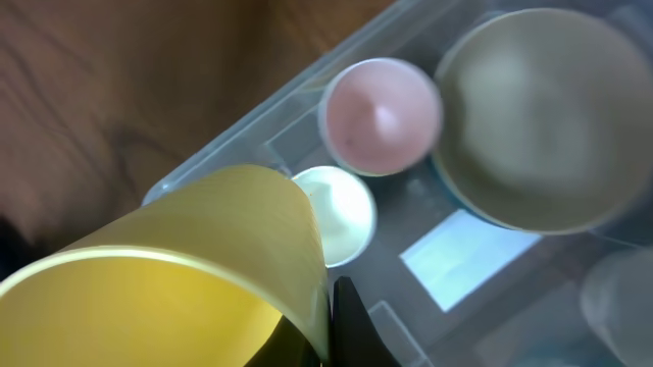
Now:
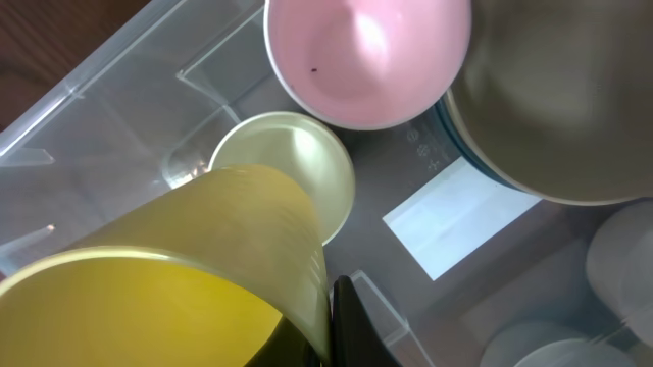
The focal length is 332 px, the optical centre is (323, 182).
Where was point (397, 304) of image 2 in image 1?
[415, 332]
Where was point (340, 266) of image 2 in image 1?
[366, 296]
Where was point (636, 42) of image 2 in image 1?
[575, 123]
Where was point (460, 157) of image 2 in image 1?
[459, 208]
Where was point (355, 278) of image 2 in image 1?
[377, 306]
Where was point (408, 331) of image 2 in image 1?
[425, 359]
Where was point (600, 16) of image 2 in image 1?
[549, 106]
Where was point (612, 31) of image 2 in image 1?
[559, 115]
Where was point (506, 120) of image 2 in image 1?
[493, 179]
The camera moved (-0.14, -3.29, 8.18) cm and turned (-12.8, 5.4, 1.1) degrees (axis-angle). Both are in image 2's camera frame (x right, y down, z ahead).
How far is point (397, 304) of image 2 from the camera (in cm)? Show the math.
In image 1: (415, 332)
Lens distortion: small
With the camera's turn undone = (415, 332) rotated by (12.8, -5.4, -1.1) degrees = (379, 246)
Disparity in y = 246 - 304 = -58 px
Pixels from centre = 246 - 182 = 64 px
Depth = (focal length * move down - pixels from centre * move ahead) / disparity = (332 * (-3.29) - 64 * 8.18) / (-58) = (-1092.28 - 523.52) / (-58) = -1615.8 / (-58) = 27.9 cm
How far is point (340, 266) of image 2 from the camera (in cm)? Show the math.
In image 1: (366, 296)
Lens distortion: small
With the camera's turn undone = (366, 296) rotated by (12.8, -5.4, -1.1) degrees = (334, 217)
Disparity in y = 217 - 266 = -49 px
Pixels from centre = 217 - 182 = 35 px
Depth = (focal length * move down - pixels from centre * move ahead) / disparity = (332 * (-3.29) - 35 * 8.18) / (-49) = (-1092.28 - 286.3) / (-49) = -1378.58 / (-49) = 28.1 cm
